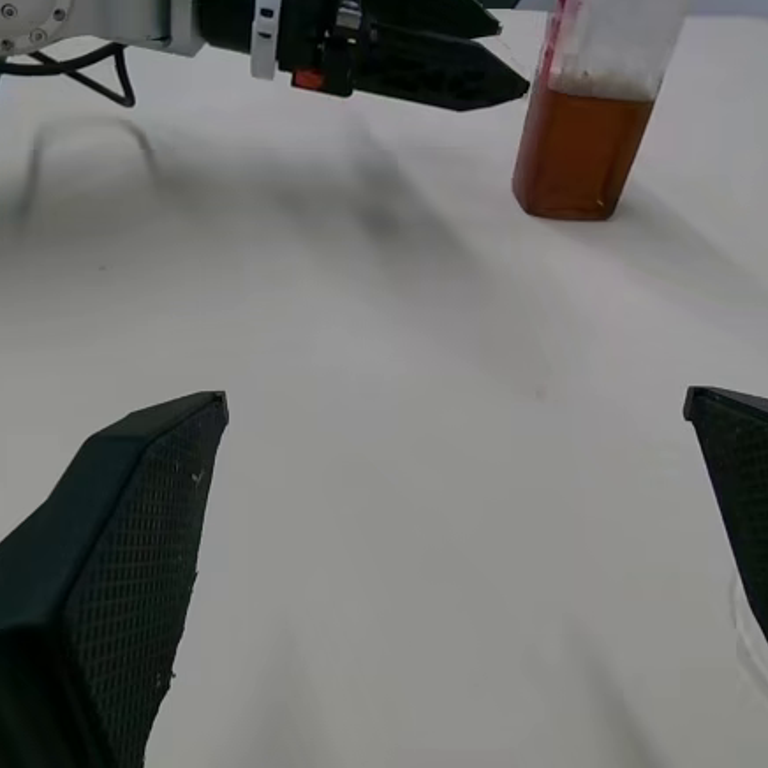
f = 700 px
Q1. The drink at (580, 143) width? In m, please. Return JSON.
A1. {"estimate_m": 0.059}

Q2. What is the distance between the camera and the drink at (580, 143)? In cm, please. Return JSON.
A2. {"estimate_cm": 35.2}

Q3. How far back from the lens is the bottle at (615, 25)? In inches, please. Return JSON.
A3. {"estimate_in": 12.4}

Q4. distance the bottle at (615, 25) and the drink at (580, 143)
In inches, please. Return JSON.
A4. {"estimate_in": 2.3}

